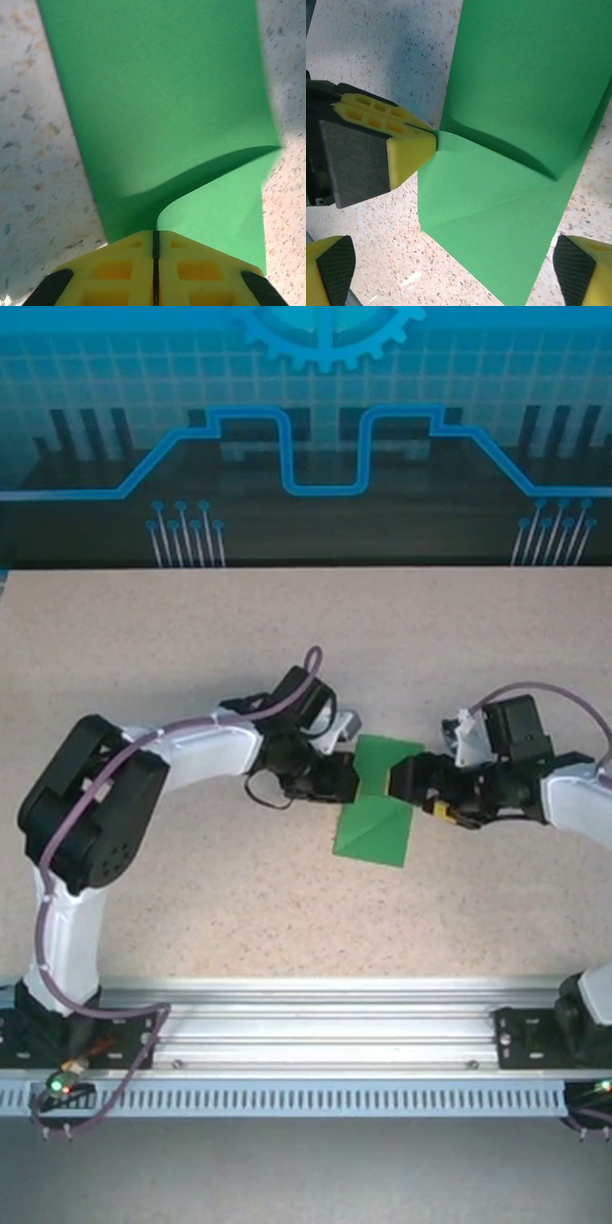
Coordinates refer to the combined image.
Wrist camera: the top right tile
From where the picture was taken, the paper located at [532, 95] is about 5.2 in away.
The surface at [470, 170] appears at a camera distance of 6.4 in.
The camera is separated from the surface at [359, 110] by 5.5 in.
